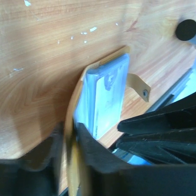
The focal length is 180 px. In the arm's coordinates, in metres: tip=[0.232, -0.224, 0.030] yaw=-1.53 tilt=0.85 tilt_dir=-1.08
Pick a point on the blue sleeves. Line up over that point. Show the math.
Blue sleeves: at (105, 95)
Going straight down, the gripper lands at: (49, 112)
Offset right in the image ≈ 0.064 m
Offset up in the image ≈ -0.003 m
Image right, in the arm's axes = (cos(yaw), sin(yaw)) = (cos(-1.53), sin(-1.53)) = (0.041, -0.999)
Image up, in the arm's axes = (-sin(yaw), cos(yaw)) = (0.999, 0.041)
Move = offset right * image right + offset up * image up = 0.064 * (0.041, -0.999) + (-0.003) * (0.999, 0.041) = (0.000, -0.064) m
Goal = tip + move = (0.232, -0.224) + (0.000, -0.064) = (0.232, -0.288) m
Distance to move = sqrt(0.000^2 + (-0.064)^2) = 0.064 m
Lined up before the move (within 0.02 m)? 0.064 >= 0.02, so no
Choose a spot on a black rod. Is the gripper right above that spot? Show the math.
Black rod: at (193, 34)
Going straight down, the gripper lands at: (49, 112)
Offset right in the image ≈ 0.297 m
Offset up in the image ≈ 0.033 m
Image right, in the arm's axes = (cos(yaw), sin(yaw)) = (cos(-1.53), sin(-1.53)) = (0.041, -0.999)
Image up, in the arm's axes = (-sin(yaw), cos(yaw)) = (0.999, 0.041)
Move = offset right * image right + offset up * image up = 0.297 * (0.041, -0.999) + 0.033 * (0.999, 0.041) = (0.045, -0.295) m
Goal = tip + move = (0.232, -0.224) + (0.045, -0.295) = (0.277, -0.519) m
Distance to move = sqrt(0.045^2 + (-0.295)^2) = 0.298 m
Lined up (within 0.02 m)? 0.298 >= 0.02, so no
